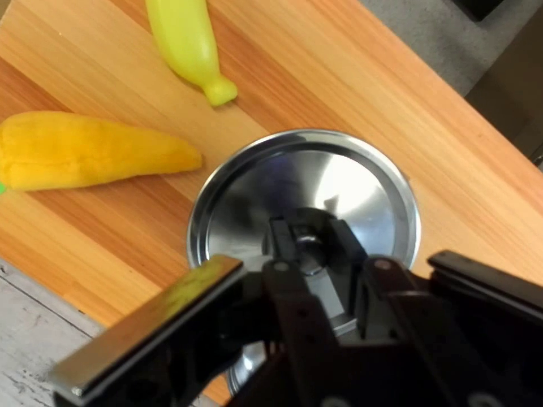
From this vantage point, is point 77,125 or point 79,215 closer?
point 77,125

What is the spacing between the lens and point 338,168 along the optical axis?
6.94 inches

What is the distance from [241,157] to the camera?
0.171m

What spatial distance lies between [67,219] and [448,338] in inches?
9.05

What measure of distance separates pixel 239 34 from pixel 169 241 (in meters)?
0.127

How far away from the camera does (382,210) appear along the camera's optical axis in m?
0.183

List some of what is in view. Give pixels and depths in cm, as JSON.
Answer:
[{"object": "lid", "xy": [302, 178], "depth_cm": 17.7}, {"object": "yellow-orange vegetable", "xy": [89, 151], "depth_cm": 20.4}]

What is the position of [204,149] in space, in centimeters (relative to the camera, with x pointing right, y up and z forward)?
(-3.9, 3.1, 23.6)

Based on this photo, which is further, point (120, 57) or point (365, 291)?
point (120, 57)

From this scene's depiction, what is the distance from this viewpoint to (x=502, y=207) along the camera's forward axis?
0.249m

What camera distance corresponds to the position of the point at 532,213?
0.824 feet

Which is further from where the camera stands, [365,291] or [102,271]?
[102,271]

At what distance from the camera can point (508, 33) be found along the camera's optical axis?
2.509ft

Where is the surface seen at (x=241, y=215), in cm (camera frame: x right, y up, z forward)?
(-1.3, -0.5, 18.1)

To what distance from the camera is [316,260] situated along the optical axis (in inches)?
6.58

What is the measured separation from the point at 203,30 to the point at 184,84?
0.037 metres

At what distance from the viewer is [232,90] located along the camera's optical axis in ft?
0.690

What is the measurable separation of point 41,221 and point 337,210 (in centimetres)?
18.5
